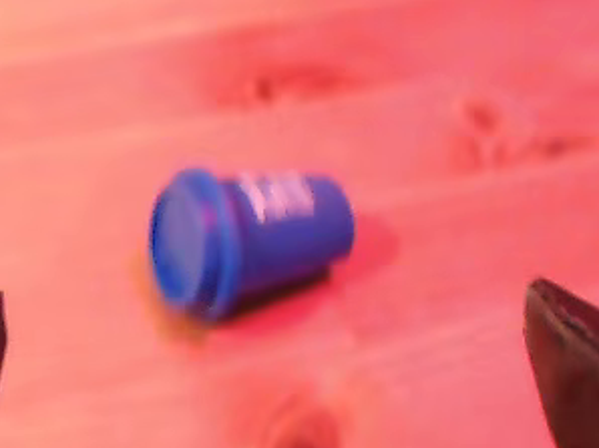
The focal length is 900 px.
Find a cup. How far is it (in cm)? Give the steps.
Position in the image: (238, 240)
Endpoints: (152, 242), (349, 251)
Apparent size = √((349 − 152)² + (251 − 242)²) = 197 px
True size ≈ 4.8 cm
Depth = focal length × true size ÷ apparent size = 900 × 4.8 ÷ 197 = 21.9 cm
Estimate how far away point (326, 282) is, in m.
0.230
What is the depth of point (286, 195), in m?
0.216
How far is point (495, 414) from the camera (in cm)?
20.2
